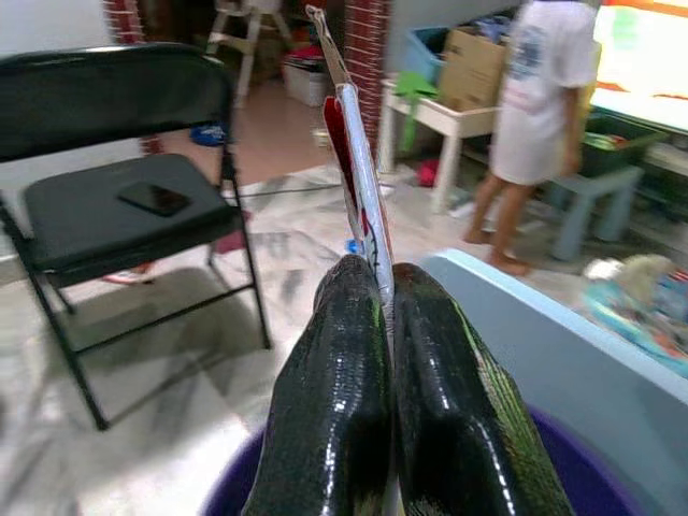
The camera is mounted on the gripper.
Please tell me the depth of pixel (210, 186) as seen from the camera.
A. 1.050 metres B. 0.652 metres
A.

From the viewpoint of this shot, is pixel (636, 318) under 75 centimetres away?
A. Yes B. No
B.

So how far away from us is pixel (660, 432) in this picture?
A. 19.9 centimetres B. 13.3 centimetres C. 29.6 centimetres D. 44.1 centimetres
C.

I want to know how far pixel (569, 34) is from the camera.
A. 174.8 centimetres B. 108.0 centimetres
B.

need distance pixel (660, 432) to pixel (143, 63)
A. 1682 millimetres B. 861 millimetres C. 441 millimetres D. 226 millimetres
B.

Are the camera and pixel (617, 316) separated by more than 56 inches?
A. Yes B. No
B.

